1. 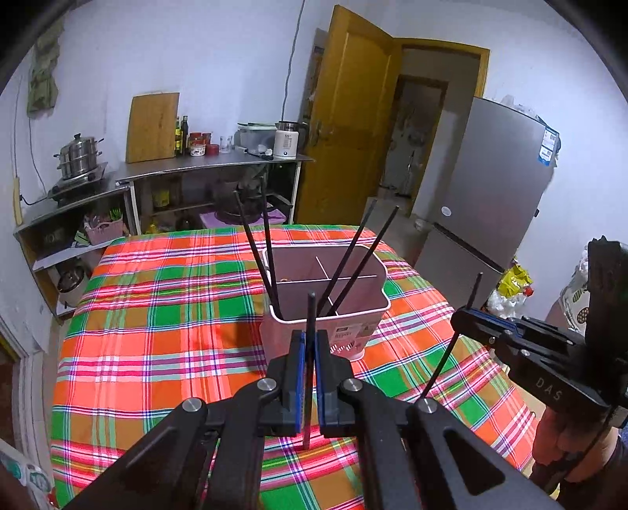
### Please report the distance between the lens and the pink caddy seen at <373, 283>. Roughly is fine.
0.31 metres

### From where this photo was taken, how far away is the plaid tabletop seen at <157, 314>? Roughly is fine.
0.33 metres

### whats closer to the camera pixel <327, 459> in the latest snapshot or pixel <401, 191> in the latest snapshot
pixel <327, 459> in the latest snapshot

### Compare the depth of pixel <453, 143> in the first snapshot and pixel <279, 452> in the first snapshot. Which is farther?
pixel <453, 143> in the first snapshot

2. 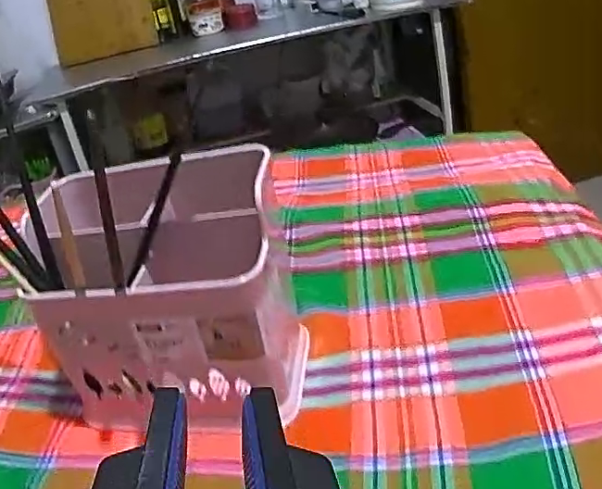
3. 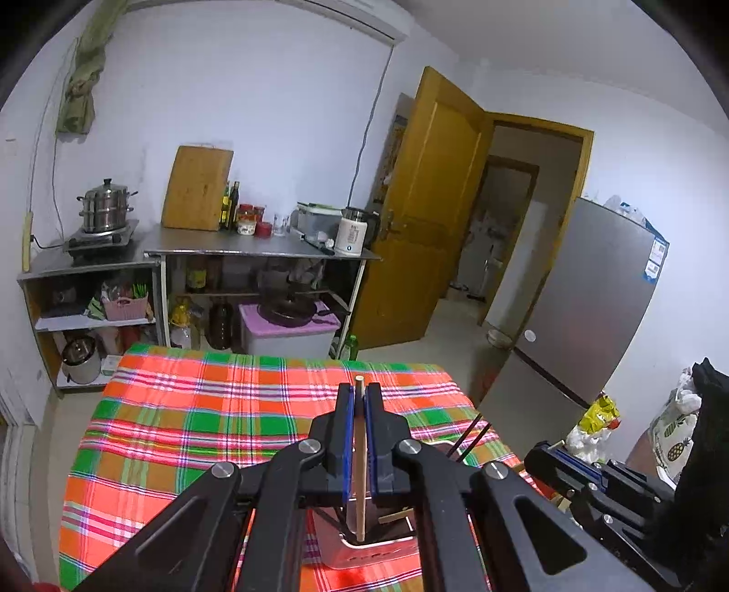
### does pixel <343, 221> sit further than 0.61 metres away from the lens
yes

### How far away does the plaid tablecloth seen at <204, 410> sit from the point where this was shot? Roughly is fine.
0.38 metres

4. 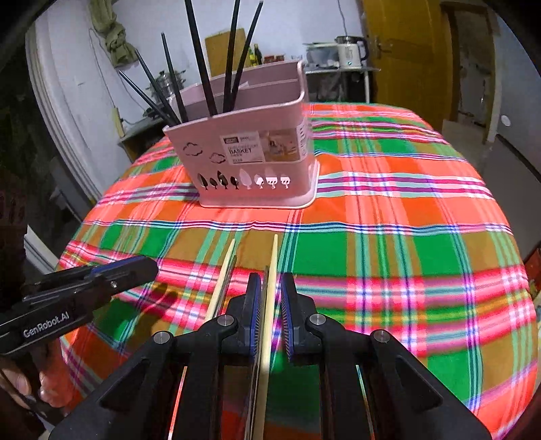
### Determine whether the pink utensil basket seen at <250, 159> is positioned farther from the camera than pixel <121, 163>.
no

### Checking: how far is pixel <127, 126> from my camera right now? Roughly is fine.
1.18 metres

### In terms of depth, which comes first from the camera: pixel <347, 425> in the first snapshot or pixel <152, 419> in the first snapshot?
pixel <347, 425> in the first snapshot

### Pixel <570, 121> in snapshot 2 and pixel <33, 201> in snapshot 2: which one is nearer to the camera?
pixel <33, 201> in snapshot 2

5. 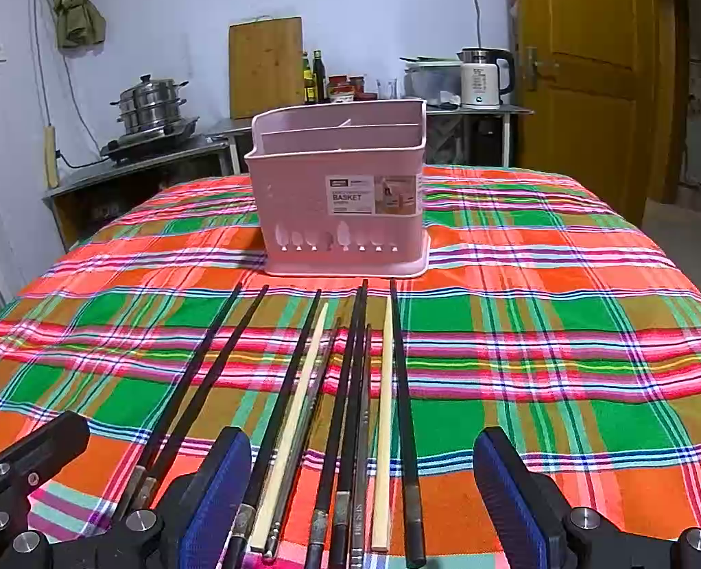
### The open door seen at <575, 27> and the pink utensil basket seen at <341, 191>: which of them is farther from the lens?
the open door

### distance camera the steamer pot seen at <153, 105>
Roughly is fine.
1.36 metres

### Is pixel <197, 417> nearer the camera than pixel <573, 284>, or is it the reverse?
pixel <197, 417>

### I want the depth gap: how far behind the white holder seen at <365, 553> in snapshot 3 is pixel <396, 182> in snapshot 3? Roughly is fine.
1.24 metres

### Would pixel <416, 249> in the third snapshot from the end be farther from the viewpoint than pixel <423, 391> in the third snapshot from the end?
yes

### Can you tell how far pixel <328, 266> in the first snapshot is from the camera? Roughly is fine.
0.33 metres

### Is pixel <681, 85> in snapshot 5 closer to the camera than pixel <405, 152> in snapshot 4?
no

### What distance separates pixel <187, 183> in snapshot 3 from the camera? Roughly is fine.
1.11 metres

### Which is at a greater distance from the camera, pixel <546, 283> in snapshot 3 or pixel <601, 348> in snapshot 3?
pixel <546, 283> in snapshot 3

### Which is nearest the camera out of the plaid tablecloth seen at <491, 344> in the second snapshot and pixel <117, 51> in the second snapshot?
the plaid tablecloth seen at <491, 344> in the second snapshot

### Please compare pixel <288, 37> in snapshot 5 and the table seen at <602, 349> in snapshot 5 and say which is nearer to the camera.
the table seen at <602, 349> in snapshot 5

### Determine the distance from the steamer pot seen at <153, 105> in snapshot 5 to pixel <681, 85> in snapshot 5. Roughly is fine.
3.52 metres

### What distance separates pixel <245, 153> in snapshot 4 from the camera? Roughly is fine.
0.19 metres

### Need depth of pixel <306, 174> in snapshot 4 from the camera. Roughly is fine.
0.20 metres

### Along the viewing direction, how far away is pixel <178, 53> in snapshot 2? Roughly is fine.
1.40 metres

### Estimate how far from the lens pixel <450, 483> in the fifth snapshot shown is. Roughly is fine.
0.17 metres

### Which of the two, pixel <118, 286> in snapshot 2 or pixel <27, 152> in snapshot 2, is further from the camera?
pixel <27, 152> in snapshot 2

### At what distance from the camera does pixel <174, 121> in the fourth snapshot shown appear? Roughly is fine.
0.20 metres

